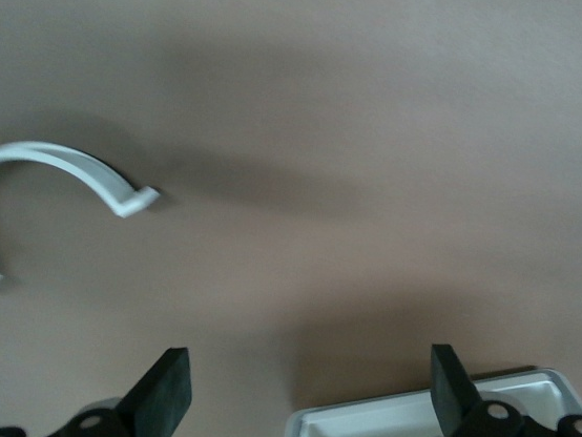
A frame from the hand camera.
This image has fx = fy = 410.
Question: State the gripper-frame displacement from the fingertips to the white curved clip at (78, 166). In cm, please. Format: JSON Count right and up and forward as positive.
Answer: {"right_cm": -18.9, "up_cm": 7.5, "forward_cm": 15.1}

